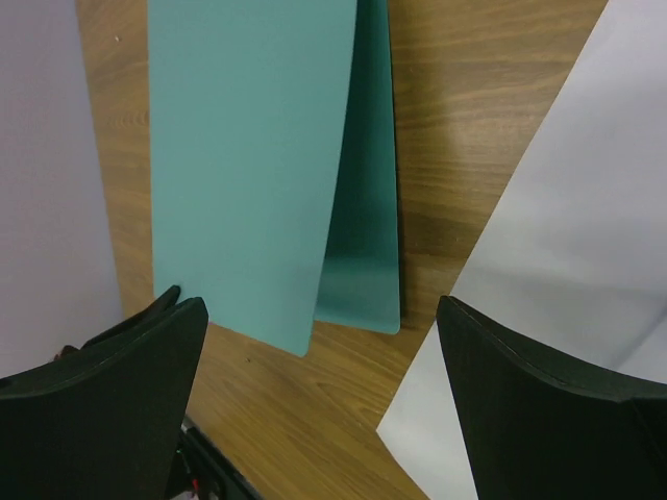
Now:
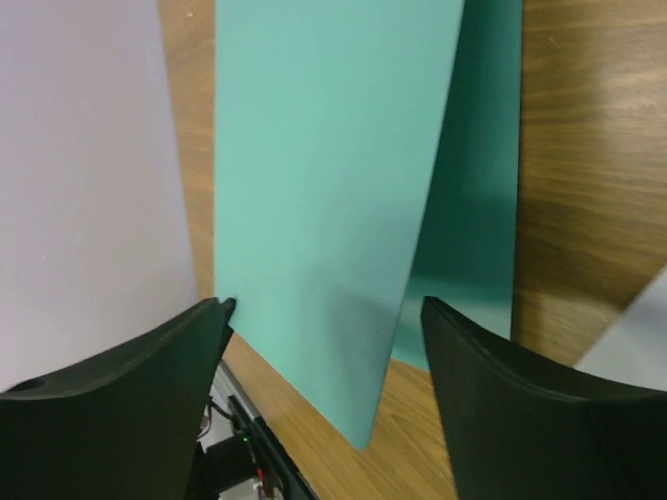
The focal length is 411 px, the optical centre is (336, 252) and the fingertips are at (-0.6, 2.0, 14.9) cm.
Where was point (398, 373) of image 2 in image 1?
[322, 344]
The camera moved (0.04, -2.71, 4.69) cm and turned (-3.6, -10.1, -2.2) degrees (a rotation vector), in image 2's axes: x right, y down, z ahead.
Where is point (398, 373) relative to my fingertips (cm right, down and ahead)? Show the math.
Match in image 1: (322, 344)
Lens distortion: small
Without the rotation = (322, 344) rotated by (3.6, 10.1, 2.2) degrees = (392, 319)
Parallax in y = 319 - 373 = -54 px
Pixels from centre = 319 - 252 = 67 px
Depth = (focal length * move down - pixels from centre * move ahead) / parallax = (411 * (-2.71) - 67 * 4.69) / (-54) = (-1113.81 - 314.23) / (-54) = -1428.04 / (-54) = 26.4 cm
Right of the camera = (x - centre x) * depth / focal length = (398 - 336) * 26.4 / 411 = 4.0 cm
Down from the camera = (y - centre y) * depth / focal length = (373 - 252) * 26.4 / 411 = 7.8 cm
From the fingertips = (right, down, depth) - fingertips = (4.0, 7.8, 26.4) - (-0.6, 2.0, 14.9) = (4.6, 5.8, 11.5) cm
If I closed now, would that point be between the fingertips? no
